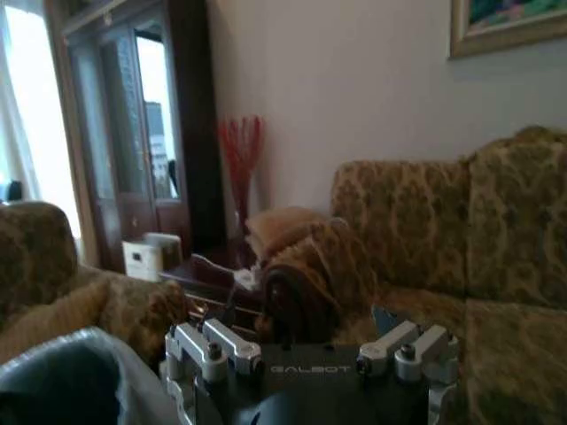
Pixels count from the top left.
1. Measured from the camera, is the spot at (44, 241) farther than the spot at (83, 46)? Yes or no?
no
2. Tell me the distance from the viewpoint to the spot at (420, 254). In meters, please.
about 1.54 m
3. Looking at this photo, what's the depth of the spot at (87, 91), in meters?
about 2.87 m
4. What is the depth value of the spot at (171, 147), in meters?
about 2.39 m
